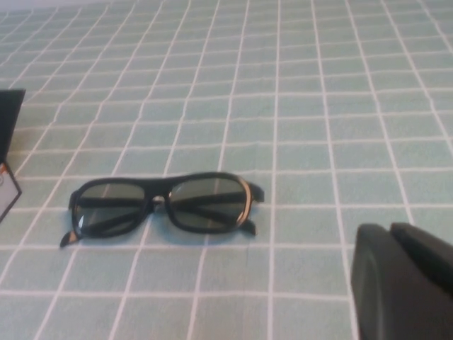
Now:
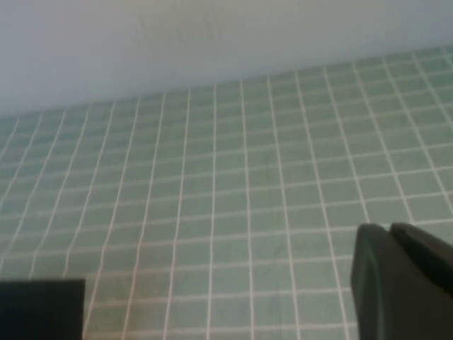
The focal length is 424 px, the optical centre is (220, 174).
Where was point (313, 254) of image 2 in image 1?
[305, 113]
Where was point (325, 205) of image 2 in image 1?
[326, 75]
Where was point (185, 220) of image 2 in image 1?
[160, 88]
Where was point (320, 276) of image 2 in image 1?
[310, 131]
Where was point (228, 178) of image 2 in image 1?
[217, 57]
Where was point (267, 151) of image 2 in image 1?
[266, 37]
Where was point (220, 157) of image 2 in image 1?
[211, 42]
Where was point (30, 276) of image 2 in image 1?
out of view
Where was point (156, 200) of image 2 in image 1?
[131, 73]
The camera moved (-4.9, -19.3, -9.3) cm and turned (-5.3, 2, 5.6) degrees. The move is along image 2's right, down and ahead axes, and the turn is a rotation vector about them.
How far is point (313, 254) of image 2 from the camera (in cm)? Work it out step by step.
In image 1: (305, 113)
Lens distortion: small
Without the rotation = (305, 113) rotated by (5.3, -2, -5.6) degrees = (283, 65)
Disparity in y = 65 − 254 = -189 px
Pixels from centre = 65 − 174 = -109 px
Depth = (focal length × move down − pixels from centre × move ahead) ÷ disparity = (424 × (-19.3) − (-109) × (-9.3)) ÷ (-189) = (-8183.2 − 1013.7) ÷ (-189) = -9196.9 ÷ (-189) = 48.7 cm
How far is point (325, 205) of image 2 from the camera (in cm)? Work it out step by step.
In image 1: (326, 75)
Lens distortion: small
Without the rotation = (326, 75) rotated by (5.3, -2, -5.6) degrees = (301, 24)
Disparity in y = 24 − 205 = -181 px
Pixels from centre = 24 − 174 = -150 px
Depth = (focal length × move down − pixels from centre × move ahead) ÷ disparity = (424 × (-19.3) − (-150) × (-9.3)) ÷ (-181) = (-8183.2 − 1395) ÷ (-181) = -9578.2 ÷ (-181) = 52.9 cm
